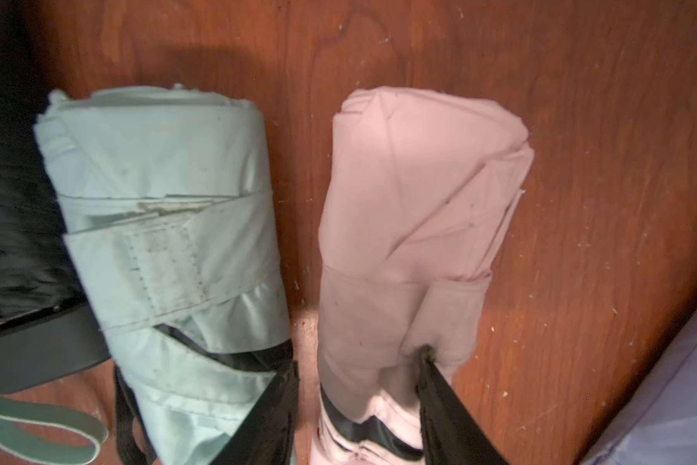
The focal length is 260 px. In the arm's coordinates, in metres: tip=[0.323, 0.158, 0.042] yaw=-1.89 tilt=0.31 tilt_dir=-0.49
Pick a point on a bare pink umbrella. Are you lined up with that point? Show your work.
Bare pink umbrella: pixel (432, 154)
Where the gripper would land: (359, 329)
Offset right in the picture ≈ 0.020 m
Offset up in the picture ≈ 0.073 m
Picture right, in the arm's axes = (cos(yaw), sin(yaw)) = (cos(-1.89), sin(-1.89)) = (-0.314, -0.949)
Picture up, in the arm's axes = (-sin(yaw), cos(yaw)) = (0.949, -0.314)
Move = offset right * picture right + offset up * picture up = 0.020 * (-0.314, -0.949) + 0.073 * (0.949, -0.314) = (0.063, -0.042) m
Target = tip + move = (0.323, 0.158) + (0.063, -0.042) = (0.386, 0.116) m
Length of the move = sqrt(0.063^2 + (-0.042)^2) = 0.076 m
Lined up (within 0.02 m)? 0.076 >= 0.02, so no
